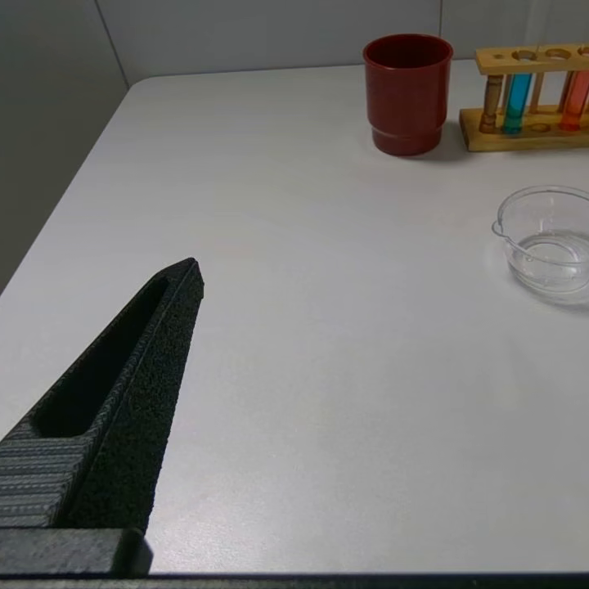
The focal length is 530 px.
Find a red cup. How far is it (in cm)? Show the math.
Pixel: (413, 119)
Edge pixels: (408, 33), (408, 155)
Size in pixels = 155 − 33 = 122 px
Physical size ≈ 11.6 cm
Depth = focal length × physical size ÷ size in pixels = 530 × 11.6 ÷ 122 = 50.4 cm
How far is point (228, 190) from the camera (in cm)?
49.1
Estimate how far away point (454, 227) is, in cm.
43.8
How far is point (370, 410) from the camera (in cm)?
31.8
